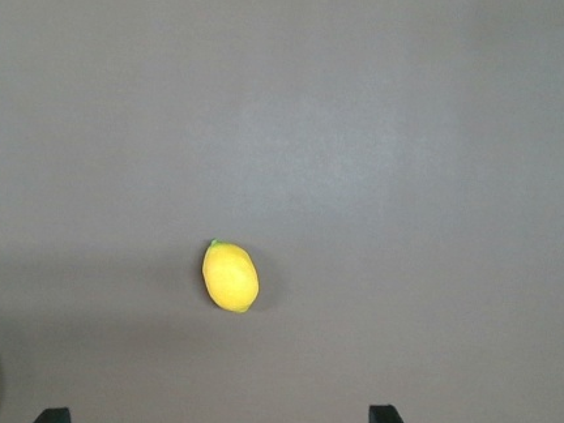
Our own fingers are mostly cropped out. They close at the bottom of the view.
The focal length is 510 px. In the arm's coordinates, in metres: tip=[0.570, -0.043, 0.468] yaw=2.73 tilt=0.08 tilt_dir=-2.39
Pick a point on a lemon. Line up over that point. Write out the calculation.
Lemon: pixel (229, 276)
Spot straight below the gripper: (231, 265)
Error right in the picture ≈ -0.003 m
Error up in the picture ≈ -0.012 m
Picture right, in the arm's axes = (cos(yaw), sin(yaw)) = (cos(2.73), sin(2.73)) = (-0.916, 0.400)
Picture up, in the arm's axes = (-sin(yaw), cos(yaw)) = (-0.400, -0.916)
Move = error right * picture right + error up * picture up = -0.003 * (-0.916, 0.400) + (-0.012) * (-0.400, -0.916) = (0.008, 0.010) m
New position = tip + move = (0.570, -0.043) + (0.008, 0.010) = (0.578, -0.033) m
Length of the move = sqrt(0.008^2 + 0.010^2) = 0.013 m
Lined up to begin with (within 0.02 m)? 0.013 < 0.02, so yes
